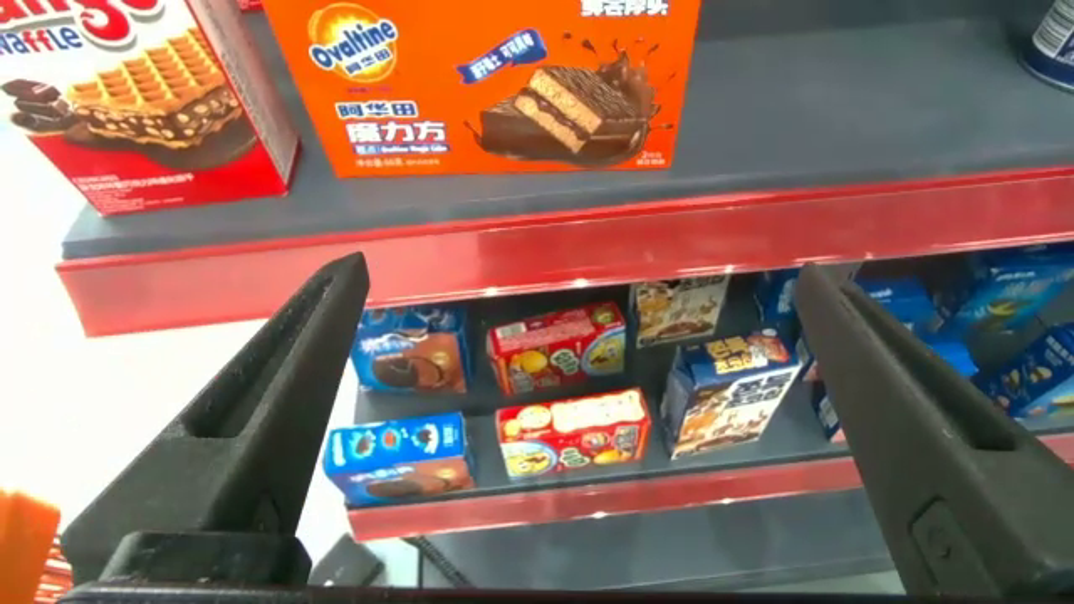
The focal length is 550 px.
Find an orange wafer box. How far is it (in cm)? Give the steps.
Location: (487, 84)
Edges: (299, 88), (685, 88)
Span in the image = 685 - 299 = 386 px
True span ~ 16.8 cm
Depth = focal length * true span / span in the image = 550 * 16.8 / 386 = 23.9 cm
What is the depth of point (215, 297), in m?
0.266
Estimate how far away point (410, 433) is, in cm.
52.7
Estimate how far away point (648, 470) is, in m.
0.588
